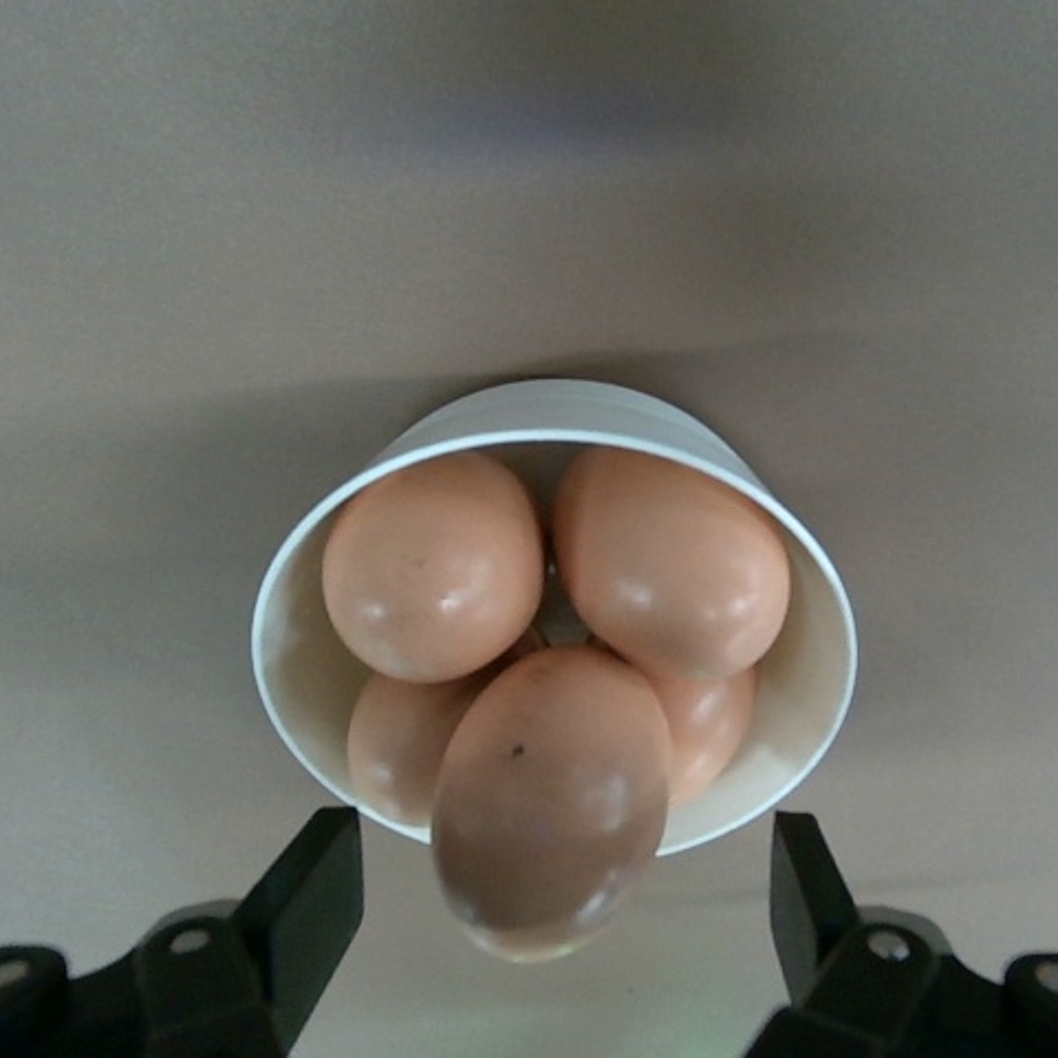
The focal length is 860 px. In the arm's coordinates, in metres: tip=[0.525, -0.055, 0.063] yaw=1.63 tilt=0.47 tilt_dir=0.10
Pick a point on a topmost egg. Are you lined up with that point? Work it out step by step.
Topmost egg: pixel (549, 796)
Going straight down, the gripper lands at: (573, 842)
Gap right in the picture ~ -0.003 m
Gap up in the picture ~ 0.025 m
Picture right, in the arm's axes = (cos(yaw), sin(yaw)) = (cos(1.63), sin(1.63)) = (-0.059, 0.998)
Picture up, in the arm's axes = (-sin(yaw), cos(yaw)) = (-0.998, -0.059)
Move = gap right * picture right + gap up * picture up = -0.003 * (-0.059, 0.998) + 0.025 * (-0.998, -0.059) = (-0.025, -0.004) m
New position = tip + move = (0.525, -0.055) + (-0.025, -0.004) = (0.500, -0.059) m
Distance to move = sqrt((-0.025)**2 + (-0.004)**2) = 0.025 m
Lined up (within 0.02 m)? 0.025 >= 0.02, so no
